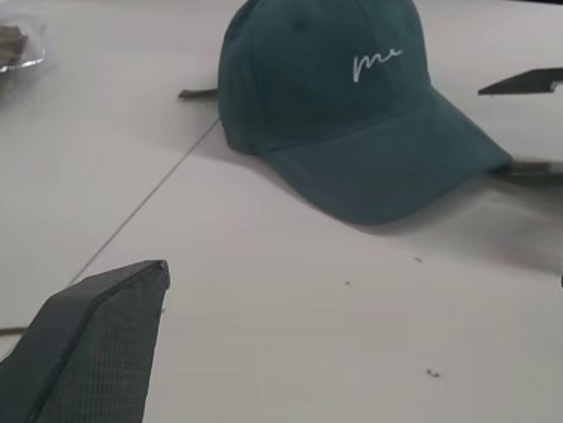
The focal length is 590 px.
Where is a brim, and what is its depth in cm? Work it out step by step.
Location: (371, 175)
Opposite edges: (303, 195), (481, 131)
Apparent size = √((481 - 303)² + (195 - 131)²) = 189 px
Actual size ≈ 13.8 cm
Depth = focal length × actual size / apparent size = 590 × 13.8 / 189 = 43.1 cm
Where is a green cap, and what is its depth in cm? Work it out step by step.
Location: (329, 93)
Opposite edges: (258, 155), (424, 50)
Apparent size = √((424 - 258)² + (155 - 50)²) = 196 px
Actual size ≈ 14.4 cm
Depth = focal length × actual size / apparent size = 590 × 14.4 / 196 = 43.3 cm
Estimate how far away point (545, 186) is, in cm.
40.6
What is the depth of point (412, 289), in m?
0.341
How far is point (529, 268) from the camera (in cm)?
35.0
